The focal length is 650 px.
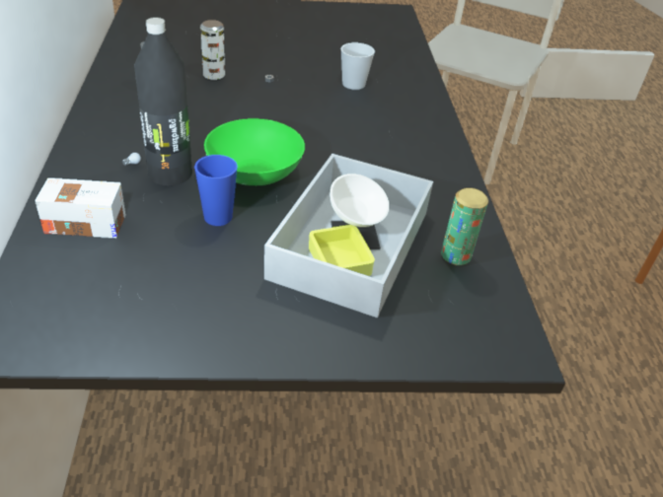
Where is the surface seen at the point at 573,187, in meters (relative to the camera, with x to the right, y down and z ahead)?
(1.018, -0.256, 2.806)

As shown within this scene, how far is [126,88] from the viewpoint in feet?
5.07

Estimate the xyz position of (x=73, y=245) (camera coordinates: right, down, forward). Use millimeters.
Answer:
(-449, -6, 1117)

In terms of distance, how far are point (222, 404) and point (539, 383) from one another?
42.81 inches

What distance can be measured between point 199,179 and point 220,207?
6.5cm

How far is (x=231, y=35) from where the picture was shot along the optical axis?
5.945 ft

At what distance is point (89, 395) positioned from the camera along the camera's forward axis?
182.4cm

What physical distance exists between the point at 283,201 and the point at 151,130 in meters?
0.28

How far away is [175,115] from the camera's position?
1.18 meters

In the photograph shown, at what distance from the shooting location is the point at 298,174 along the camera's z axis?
52.40 inches

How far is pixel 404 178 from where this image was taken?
1229mm

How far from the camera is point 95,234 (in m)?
1.13

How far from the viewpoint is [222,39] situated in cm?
155.0

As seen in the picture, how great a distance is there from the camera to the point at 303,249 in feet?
3.78

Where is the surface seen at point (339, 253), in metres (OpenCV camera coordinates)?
(0.014, 0.009, 1.141)

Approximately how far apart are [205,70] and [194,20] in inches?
14.53
